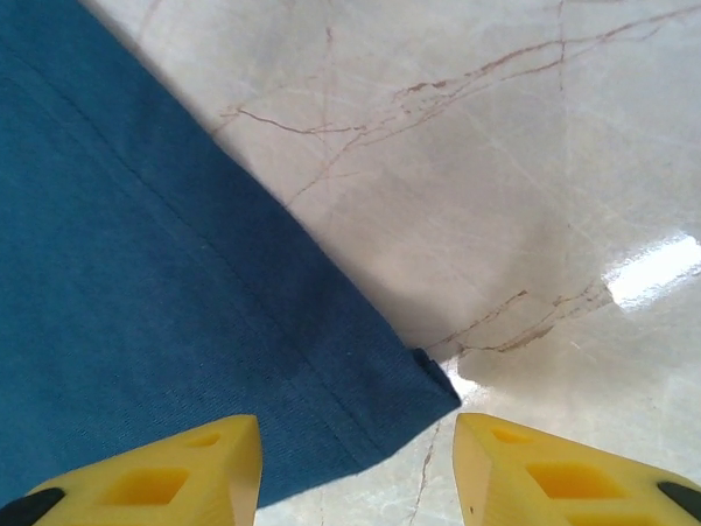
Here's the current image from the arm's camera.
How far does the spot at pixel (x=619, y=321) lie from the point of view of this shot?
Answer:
9.0 centimetres
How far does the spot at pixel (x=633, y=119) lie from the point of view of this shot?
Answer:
7.7 centimetres
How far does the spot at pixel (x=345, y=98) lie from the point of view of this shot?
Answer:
8.8 centimetres
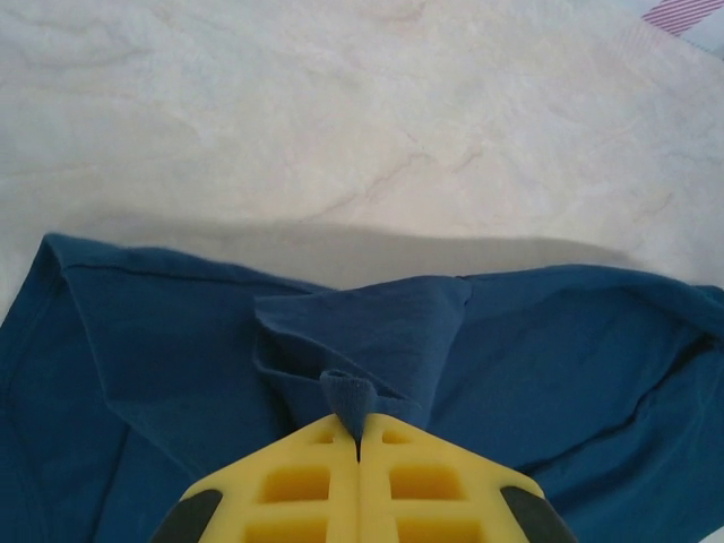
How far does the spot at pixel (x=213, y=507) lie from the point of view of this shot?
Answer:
6.0 centimetres
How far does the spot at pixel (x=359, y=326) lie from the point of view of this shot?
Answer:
25.3 centimetres
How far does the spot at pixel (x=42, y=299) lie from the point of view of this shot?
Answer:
21.2 centimetres
